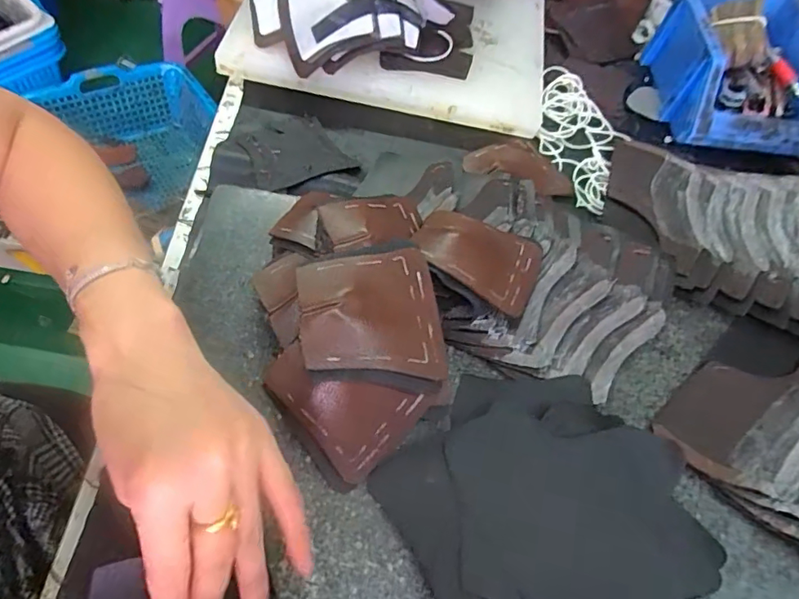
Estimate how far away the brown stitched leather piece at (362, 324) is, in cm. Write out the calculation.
Edges: (299, 323), (441, 323)
Actual span: about 8.1 cm
Span in the image = 441 - 299 = 142 px
Focal length: about 510 px
Distance from the camera = focal length * actual span / span in the image = 510 * 8.1 / 142 = 29.1 cm
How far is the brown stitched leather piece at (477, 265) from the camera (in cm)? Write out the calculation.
Edges: (425, 219), (533, 291)
Actual span: about 8.6 cm
Span in the image = sqrt((533 - 425)^2 + (291 - 219)^2) = 130 px
Distance from the camera = focal length * actual span / span in the image = 510 * 8.6 / 130 = 33.7 cm
